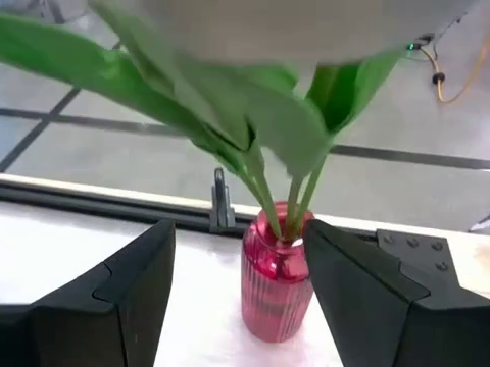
the red ribbed vase near (277, 274) lateral position vs fingertips ... right by 2.4 centimeters
the red ribbed vase near (277, 274) ahead of fingertips along the tool axis ... 6.1 centimeters
